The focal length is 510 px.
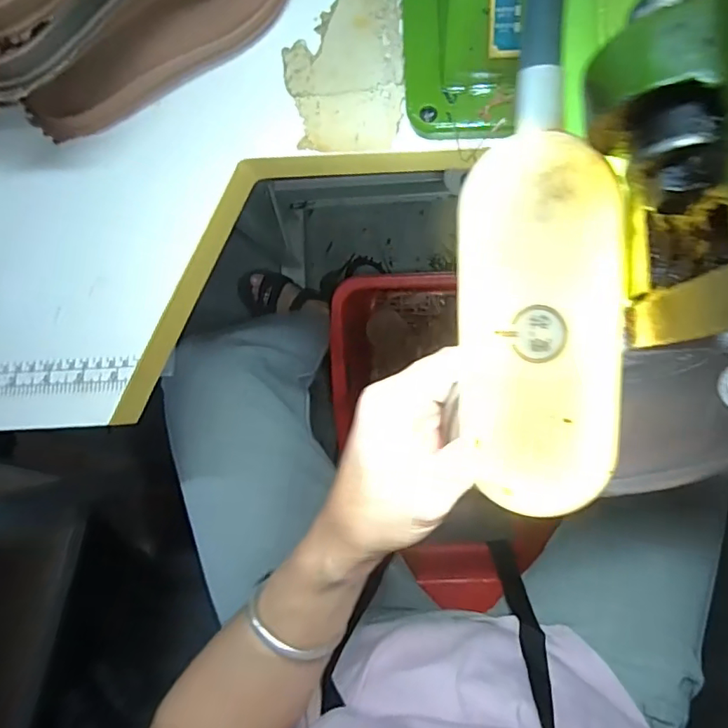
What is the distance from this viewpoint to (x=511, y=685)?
38.2cm

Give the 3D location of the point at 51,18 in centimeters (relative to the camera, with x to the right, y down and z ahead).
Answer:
(-20.2, -23.3, 35.5)

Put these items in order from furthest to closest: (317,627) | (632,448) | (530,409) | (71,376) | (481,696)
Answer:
(71,376) > (481,696) > (317,627) > (632,448) > (530,409)

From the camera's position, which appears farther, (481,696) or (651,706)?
(651,706)

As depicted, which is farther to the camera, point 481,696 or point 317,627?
point 481,696

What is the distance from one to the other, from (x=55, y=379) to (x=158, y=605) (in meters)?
0.72

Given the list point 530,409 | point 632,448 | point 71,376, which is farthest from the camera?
point 71,376

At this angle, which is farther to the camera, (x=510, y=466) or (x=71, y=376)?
(x=71, y=376)

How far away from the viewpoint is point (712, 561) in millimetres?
487

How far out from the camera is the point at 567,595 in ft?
1.56

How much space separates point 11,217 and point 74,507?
1.541ft

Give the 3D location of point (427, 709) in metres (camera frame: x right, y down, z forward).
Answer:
(0.051, 0.237, 0.370)

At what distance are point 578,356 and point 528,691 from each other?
0.38 metres

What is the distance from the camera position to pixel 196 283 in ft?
1.42

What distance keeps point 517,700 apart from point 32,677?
2.324 feet

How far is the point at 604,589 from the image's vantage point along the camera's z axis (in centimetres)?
47.2

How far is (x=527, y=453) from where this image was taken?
0.11 metres

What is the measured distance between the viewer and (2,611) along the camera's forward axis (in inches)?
27.95

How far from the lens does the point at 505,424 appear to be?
4.24 inches

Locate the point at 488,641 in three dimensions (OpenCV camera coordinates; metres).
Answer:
(0.110, 0.226, 0.427)

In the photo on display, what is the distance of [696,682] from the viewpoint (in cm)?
45.1

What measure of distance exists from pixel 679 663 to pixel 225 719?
39.0 centimetres

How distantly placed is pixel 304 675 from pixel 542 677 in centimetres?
20.3
